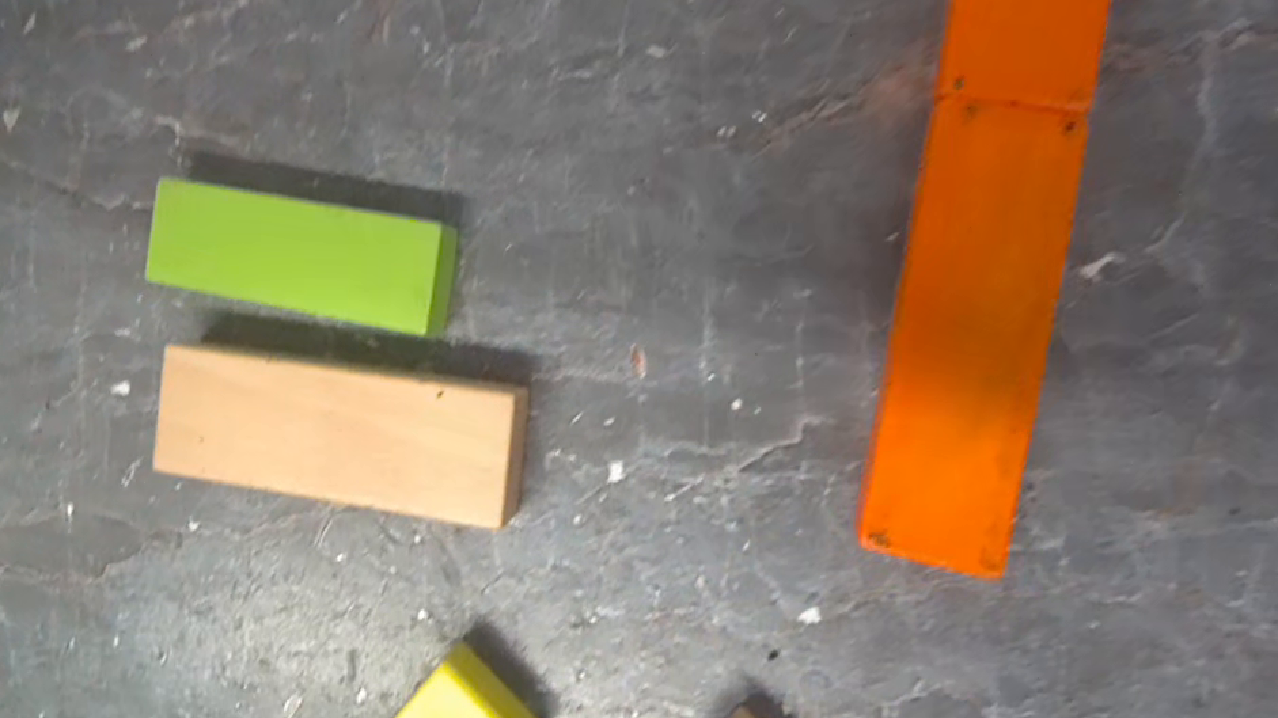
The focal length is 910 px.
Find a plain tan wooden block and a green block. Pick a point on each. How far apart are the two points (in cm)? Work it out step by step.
Plain tan wooden block: at (277, 425), depth ≈ 22.0 cm
Green block: at (351, 266), depth ≈ 21.9 cm
Gap in the image plane ≈ 4.0 cm
Depth gap = 22.0 - 21.9 = 0.1 cm
Distance = √(gap in the image plane² + depth gap²) = √(4.0² + 0.1²) = 4.0 cm
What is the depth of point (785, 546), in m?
0.212
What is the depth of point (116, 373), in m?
0.246
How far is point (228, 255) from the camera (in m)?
0.225
